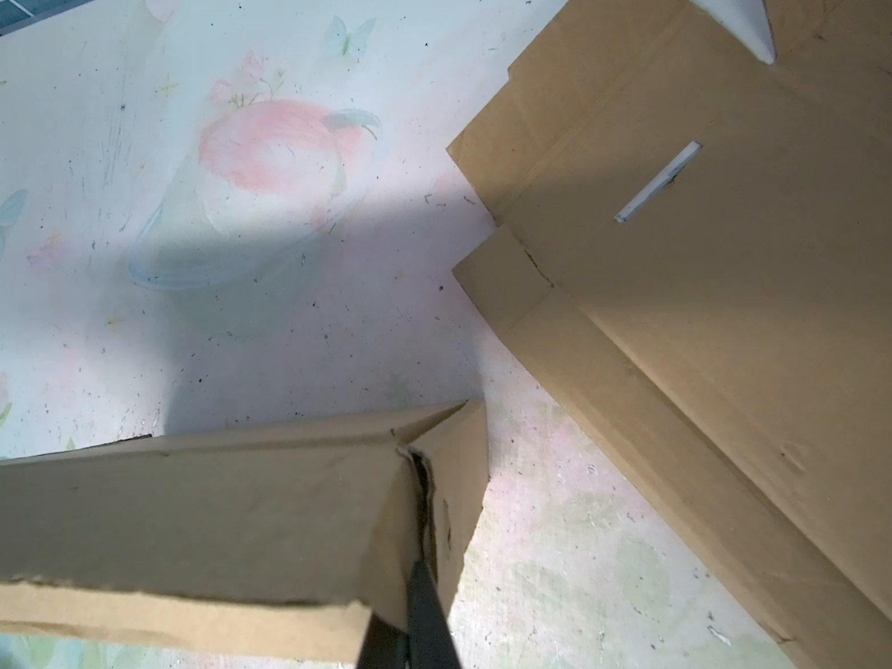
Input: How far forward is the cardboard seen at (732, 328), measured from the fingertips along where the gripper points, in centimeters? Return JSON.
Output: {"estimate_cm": 13.7}
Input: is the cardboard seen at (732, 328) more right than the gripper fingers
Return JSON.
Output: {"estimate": true}
